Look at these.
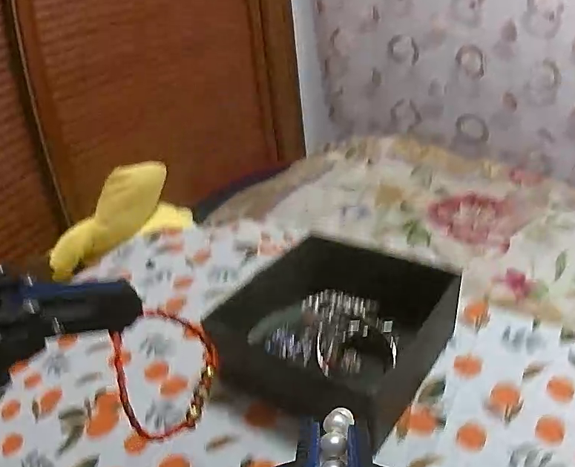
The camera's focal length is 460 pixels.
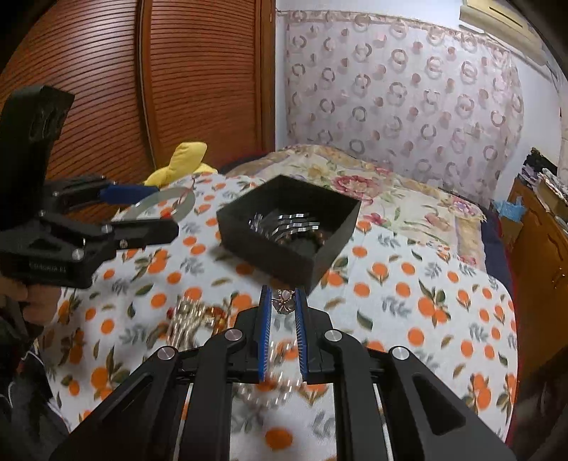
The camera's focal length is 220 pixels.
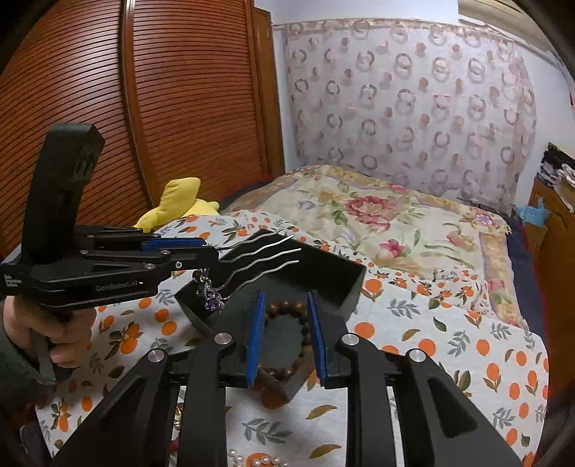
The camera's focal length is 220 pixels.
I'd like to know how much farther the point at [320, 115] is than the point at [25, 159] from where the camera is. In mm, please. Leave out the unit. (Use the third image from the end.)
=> 1555
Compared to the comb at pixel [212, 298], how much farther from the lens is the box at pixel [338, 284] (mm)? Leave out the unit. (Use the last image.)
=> 37
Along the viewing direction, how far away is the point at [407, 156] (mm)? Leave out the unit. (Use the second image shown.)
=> 1617
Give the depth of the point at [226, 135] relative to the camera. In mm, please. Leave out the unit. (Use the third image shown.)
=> 973
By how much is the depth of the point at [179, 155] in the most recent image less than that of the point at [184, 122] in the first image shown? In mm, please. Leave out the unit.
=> 342
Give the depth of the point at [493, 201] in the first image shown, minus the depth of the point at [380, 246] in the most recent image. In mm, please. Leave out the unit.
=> 409
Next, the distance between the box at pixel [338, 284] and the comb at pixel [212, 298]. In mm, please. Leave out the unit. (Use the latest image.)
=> 122
